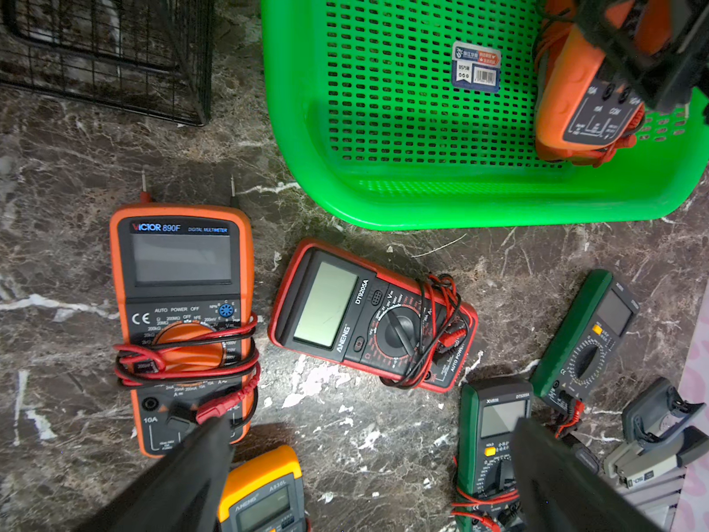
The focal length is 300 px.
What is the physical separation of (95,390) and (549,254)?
450 mm

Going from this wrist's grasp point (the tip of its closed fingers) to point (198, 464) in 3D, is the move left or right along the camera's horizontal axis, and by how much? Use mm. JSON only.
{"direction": "left", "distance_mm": 45}

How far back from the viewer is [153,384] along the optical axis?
0.668ft

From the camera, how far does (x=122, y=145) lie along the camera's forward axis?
0.21 m

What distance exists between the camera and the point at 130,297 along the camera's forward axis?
19.4 cm

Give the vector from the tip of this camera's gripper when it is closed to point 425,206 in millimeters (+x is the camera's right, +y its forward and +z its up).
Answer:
(38, 86, 85)

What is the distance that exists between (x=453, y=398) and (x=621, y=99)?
0.30 metres

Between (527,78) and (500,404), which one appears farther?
(500,404)

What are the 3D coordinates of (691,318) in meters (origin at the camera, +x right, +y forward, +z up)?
(0.543, 0.447, -0.079)

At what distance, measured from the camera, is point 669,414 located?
1.464ft

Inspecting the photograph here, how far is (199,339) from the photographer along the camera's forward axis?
0.20 metres

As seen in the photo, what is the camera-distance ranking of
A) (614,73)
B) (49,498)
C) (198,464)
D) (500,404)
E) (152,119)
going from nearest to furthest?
(198,464) → (614,73) → (152,119) → (49,498) → (500,404)

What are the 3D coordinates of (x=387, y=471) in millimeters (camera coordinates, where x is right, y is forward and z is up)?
(38, 328, -213)

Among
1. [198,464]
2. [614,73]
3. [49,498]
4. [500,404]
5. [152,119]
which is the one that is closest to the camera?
[198,464]

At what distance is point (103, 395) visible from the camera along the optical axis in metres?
0.24

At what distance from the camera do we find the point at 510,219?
0.20 meters

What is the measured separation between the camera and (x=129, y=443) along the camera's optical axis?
249mm

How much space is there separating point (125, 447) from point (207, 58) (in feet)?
0.94

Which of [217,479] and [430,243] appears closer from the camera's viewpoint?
[217,479]

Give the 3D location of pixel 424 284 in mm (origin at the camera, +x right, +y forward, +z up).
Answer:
(64, 269, -16)

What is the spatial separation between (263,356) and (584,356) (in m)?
0.37

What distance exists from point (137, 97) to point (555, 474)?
0.29m

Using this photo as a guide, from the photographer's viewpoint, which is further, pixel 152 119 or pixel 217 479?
pixel 152 119

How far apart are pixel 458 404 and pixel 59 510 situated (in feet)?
1.19

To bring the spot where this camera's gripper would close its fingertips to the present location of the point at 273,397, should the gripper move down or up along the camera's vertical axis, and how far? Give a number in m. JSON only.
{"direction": "down", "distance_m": 0.062}

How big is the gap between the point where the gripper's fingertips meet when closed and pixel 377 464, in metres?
0.27

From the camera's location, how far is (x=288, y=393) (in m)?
0.28
